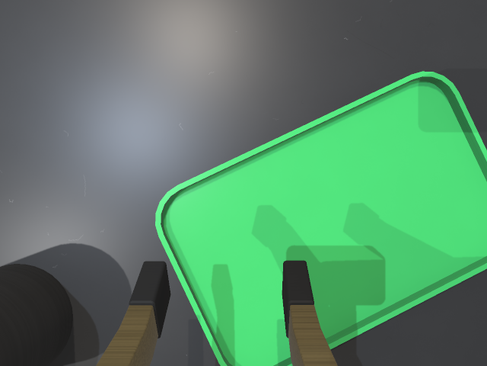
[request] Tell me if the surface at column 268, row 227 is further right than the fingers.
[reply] Yes.
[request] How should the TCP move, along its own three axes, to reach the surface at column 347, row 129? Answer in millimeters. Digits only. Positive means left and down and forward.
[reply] [-72, -13, 124]
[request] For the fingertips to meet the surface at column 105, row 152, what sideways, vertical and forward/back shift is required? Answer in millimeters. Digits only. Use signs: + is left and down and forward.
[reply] [81, -2, 109]
